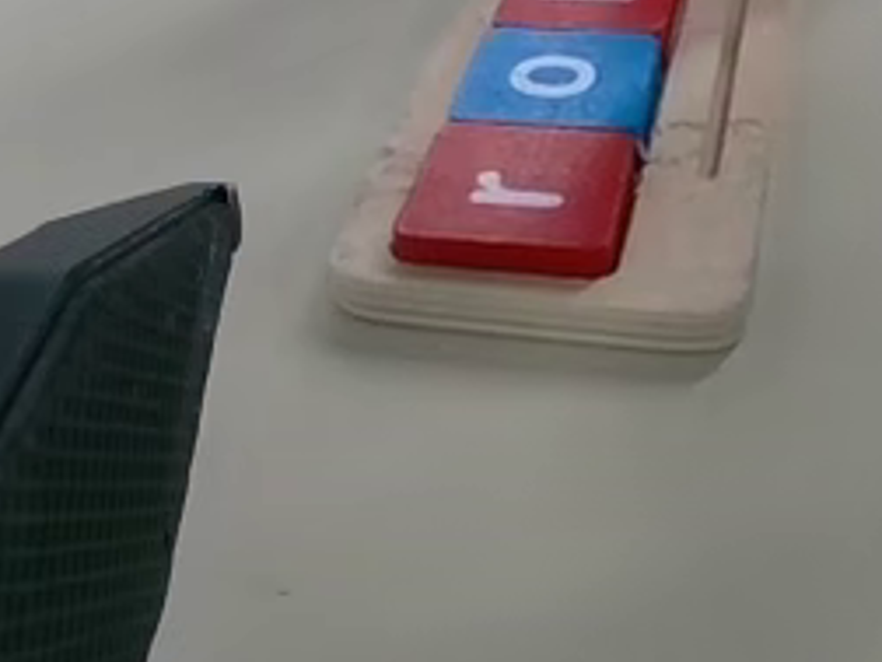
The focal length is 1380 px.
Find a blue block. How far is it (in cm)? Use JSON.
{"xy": [554, 78], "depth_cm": 22.1}
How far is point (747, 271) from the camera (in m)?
0.186
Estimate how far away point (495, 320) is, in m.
0.185
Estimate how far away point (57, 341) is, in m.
0.070
